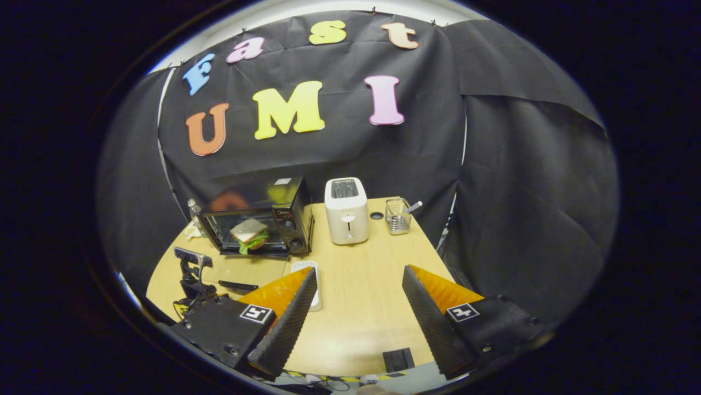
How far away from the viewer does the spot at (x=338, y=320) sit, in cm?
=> 31.1 cm
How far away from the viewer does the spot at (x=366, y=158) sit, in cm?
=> 82.6 cm
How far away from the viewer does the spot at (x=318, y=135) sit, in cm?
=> 76.4 cm
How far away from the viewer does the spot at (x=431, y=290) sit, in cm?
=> 9.5 cm
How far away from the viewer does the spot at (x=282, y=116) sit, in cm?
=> 70.6 cm
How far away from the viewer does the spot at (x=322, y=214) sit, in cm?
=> 73.2 cm
